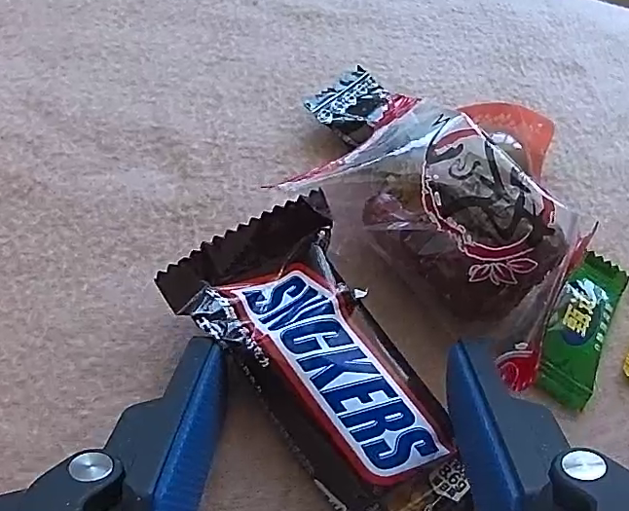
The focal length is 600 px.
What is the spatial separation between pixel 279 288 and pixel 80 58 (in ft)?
0.333

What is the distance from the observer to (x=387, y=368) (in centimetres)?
11.5

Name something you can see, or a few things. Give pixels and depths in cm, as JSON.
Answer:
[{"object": "small black packet", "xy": [349, 106], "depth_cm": 16.7}]

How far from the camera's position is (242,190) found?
0.499 feet

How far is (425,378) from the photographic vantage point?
13.5 centimetres

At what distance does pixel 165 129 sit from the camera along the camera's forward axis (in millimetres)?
157

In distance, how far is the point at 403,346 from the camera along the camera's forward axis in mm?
138

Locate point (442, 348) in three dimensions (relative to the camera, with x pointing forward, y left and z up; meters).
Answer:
(0.140, -0.030, -0.023)

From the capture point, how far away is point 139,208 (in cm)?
14.3

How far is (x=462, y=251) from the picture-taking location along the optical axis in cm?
12.4

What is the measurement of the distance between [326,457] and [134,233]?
0.069 metres

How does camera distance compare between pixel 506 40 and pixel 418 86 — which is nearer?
pixel 418 86

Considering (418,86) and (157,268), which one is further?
(418,86)

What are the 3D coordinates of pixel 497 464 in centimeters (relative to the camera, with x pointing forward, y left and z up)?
(8.4, -2.7, -3.2)

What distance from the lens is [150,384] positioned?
0.399ft

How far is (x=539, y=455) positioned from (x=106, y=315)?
0.305ft

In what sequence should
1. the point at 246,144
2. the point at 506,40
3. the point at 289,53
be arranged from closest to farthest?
1. the point at 246,144
2. the point at 289,53
3. the point at 506,40

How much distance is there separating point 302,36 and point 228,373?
11.8 cm
